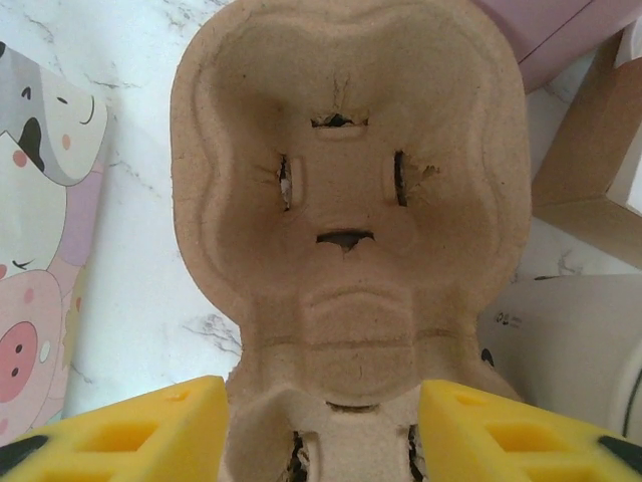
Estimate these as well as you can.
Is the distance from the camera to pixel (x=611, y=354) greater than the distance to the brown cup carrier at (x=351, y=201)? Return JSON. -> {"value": false}
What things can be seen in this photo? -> A brown molded cup carrier, yellow gripper fingers, an item printed with cartoon animals, a pale rounded object and parts of some box-like items on a marbled surface.
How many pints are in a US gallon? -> There are eight pints in a US gallon.
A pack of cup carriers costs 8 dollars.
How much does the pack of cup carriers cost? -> 8 dollars
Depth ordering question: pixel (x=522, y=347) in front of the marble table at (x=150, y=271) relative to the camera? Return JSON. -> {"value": true}
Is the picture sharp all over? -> No, the middle is fairly clear, but the yellow gripper fingers close to the camera look blurry.
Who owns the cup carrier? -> The photo can't tell me that.
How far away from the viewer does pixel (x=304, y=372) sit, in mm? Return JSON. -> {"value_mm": 117}
